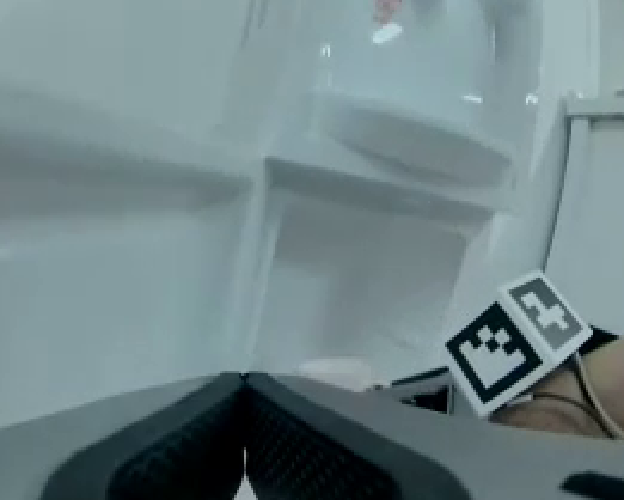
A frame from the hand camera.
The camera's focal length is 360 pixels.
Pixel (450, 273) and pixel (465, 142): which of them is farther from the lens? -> pixel (450, 273)
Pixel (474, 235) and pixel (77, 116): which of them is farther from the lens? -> pixel (77, 116)
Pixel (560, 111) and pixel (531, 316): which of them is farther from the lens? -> pixel (560, 111)
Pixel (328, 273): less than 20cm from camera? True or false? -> false
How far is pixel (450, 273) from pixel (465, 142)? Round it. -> 17cm
